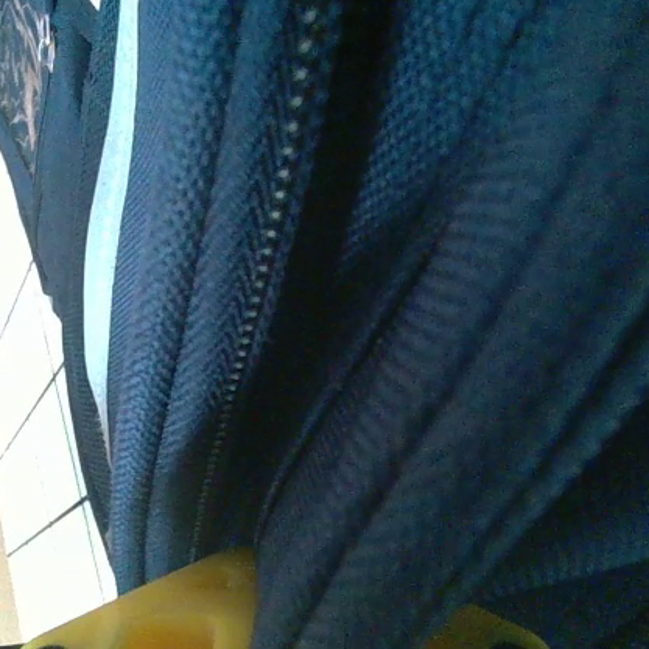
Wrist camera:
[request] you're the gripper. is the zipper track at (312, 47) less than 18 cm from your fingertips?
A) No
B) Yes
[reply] B
